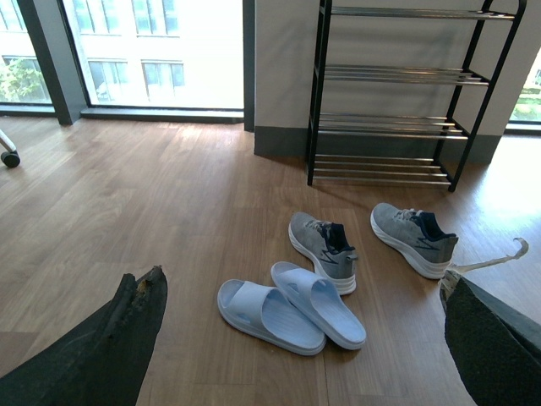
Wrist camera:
* **direct distance the surface at (155, 180)–the surface at (30, 128):** 872 mm.
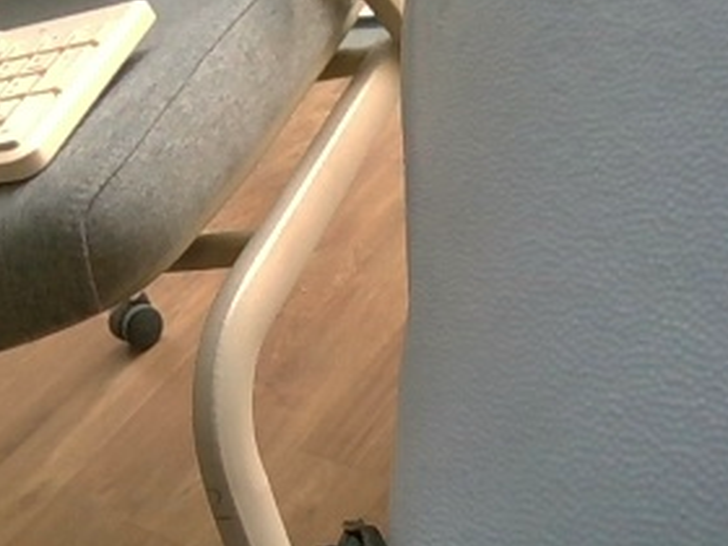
* **direct distance the surface at (542, 539)–the surface at (123, 529):** 992 mm.
